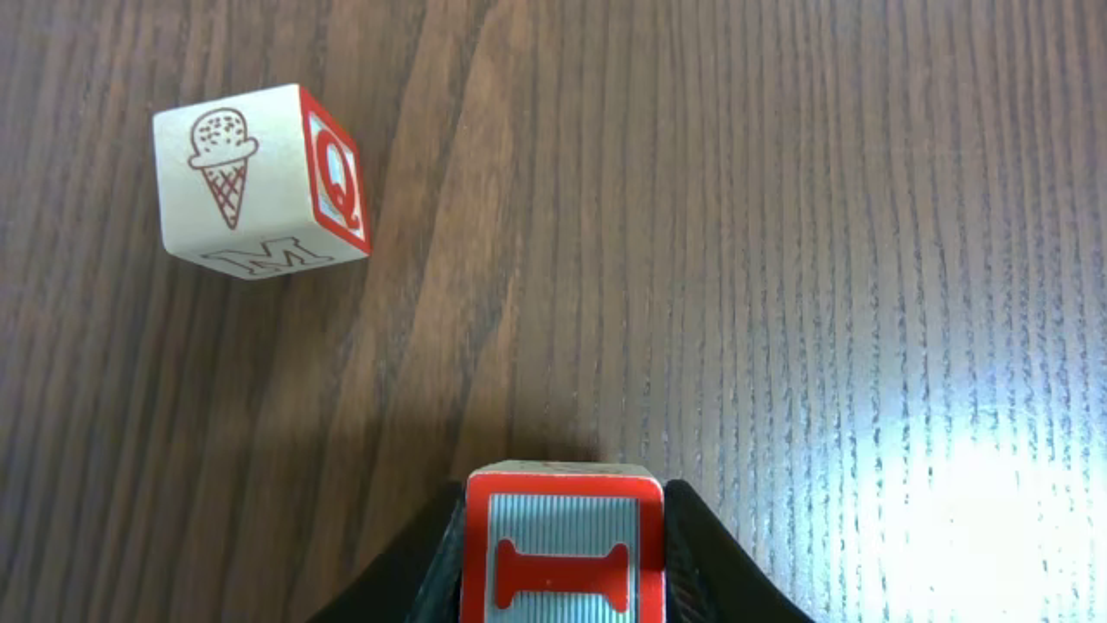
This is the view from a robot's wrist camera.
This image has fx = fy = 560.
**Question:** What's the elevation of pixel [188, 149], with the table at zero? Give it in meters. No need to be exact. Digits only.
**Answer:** 0.03

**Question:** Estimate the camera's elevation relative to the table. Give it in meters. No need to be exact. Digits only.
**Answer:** 0.13

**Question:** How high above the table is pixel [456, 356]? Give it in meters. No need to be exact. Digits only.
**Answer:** 0.00

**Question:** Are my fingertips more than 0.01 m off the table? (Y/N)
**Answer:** Y.

